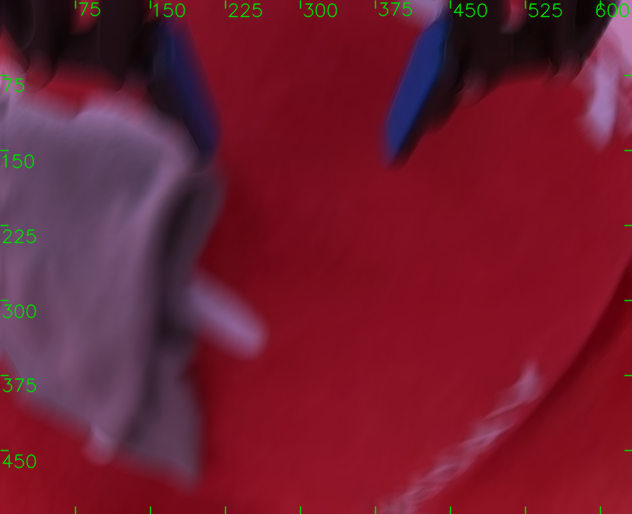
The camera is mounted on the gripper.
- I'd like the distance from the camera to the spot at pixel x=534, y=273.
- About 0.159 m.
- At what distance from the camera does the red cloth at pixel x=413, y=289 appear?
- About 0.168 m.
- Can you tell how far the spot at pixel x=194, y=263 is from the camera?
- About 0.172 m.
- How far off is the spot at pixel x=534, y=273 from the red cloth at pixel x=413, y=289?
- About 0.071 m.
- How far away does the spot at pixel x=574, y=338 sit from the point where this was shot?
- About 0.171 m.
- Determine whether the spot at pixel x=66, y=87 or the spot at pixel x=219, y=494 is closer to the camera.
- The spot at pixel x=66, y=87.
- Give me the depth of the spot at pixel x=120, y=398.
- About 0.206 m.
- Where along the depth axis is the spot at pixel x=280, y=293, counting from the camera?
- About 0.176 m.
